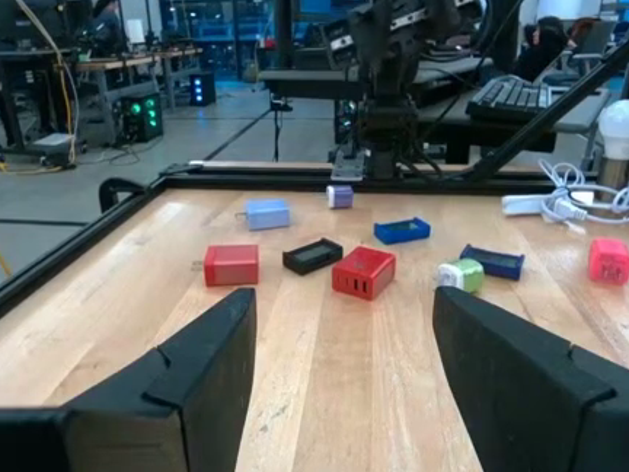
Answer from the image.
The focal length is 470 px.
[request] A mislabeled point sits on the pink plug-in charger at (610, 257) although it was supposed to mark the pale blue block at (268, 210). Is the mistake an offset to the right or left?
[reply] right
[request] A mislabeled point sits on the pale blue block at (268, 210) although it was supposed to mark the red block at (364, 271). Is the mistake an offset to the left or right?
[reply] left
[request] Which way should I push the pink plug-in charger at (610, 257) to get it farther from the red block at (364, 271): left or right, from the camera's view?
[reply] right
